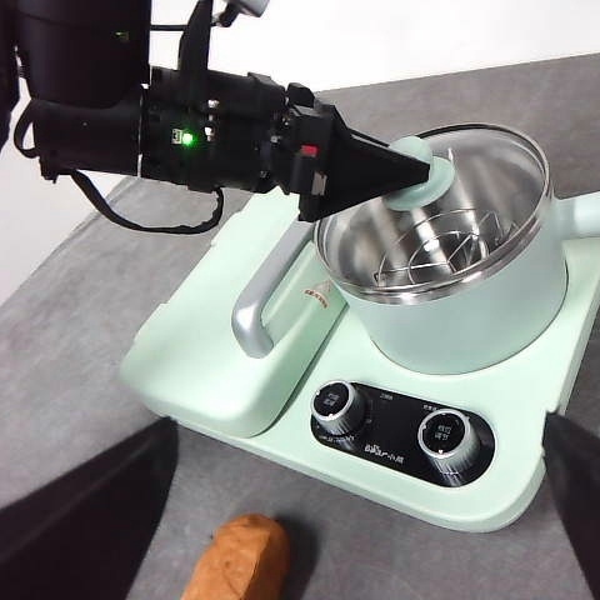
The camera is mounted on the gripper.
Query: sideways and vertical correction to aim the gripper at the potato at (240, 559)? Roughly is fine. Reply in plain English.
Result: Needs 0.08 m to the left and 0.22 m down to point at the potato at (240, 559).
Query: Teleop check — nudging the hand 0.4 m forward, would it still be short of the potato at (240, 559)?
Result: Nope.
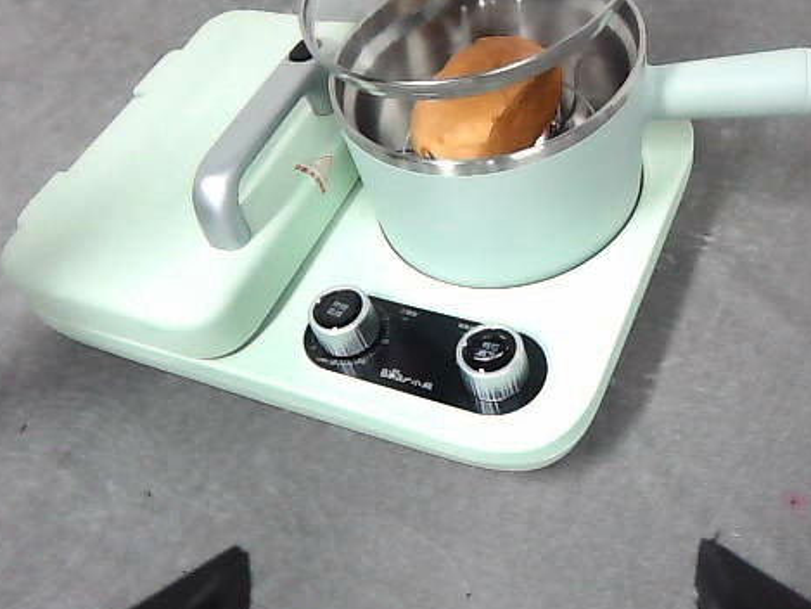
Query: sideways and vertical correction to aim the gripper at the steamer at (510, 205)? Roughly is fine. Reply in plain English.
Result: Needs 0.02 m to the right and 0.02 m up to point at the steamer at (510, 205).
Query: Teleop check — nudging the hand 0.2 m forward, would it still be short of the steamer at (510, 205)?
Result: Yep.
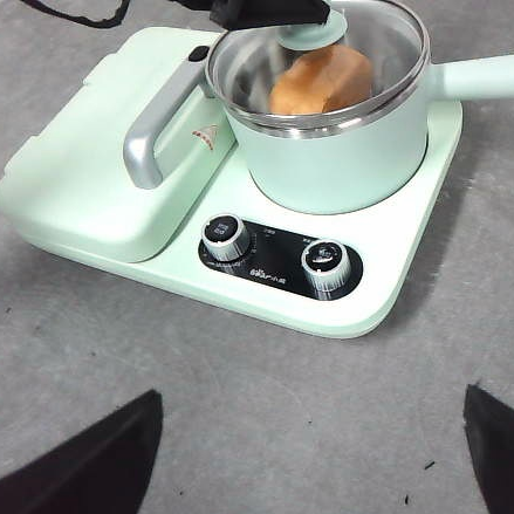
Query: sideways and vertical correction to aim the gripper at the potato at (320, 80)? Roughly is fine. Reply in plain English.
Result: Needs 0.00 m to the right and 0.07 m up to point at the potato at (320, 80).
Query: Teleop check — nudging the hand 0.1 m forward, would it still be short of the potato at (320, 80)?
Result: Yep.
